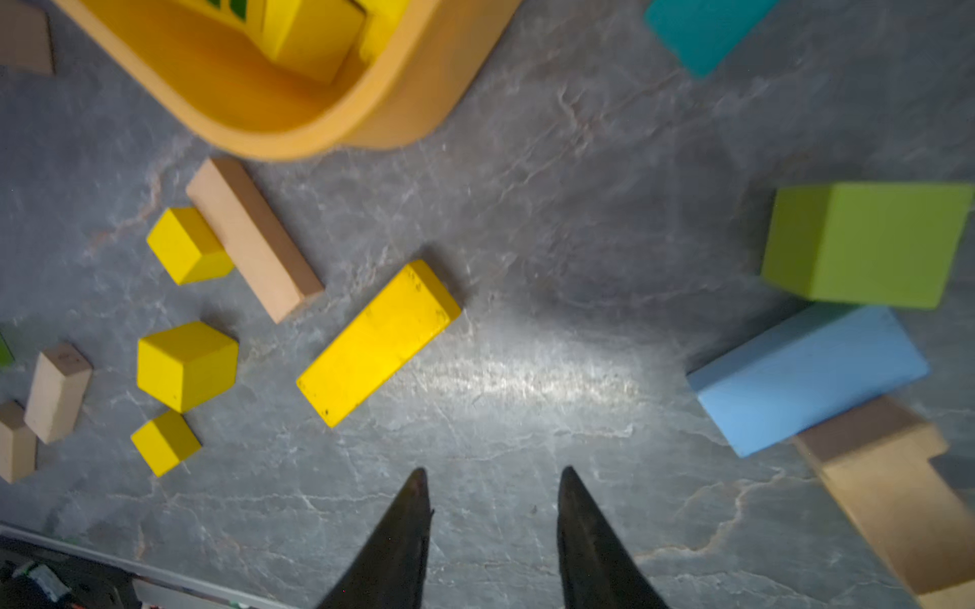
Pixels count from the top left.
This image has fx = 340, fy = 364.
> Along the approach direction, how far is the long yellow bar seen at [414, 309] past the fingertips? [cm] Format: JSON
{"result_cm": 6.6}
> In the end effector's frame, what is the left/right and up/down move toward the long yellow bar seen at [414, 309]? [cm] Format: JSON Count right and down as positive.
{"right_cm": -3.3, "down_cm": -1.7}
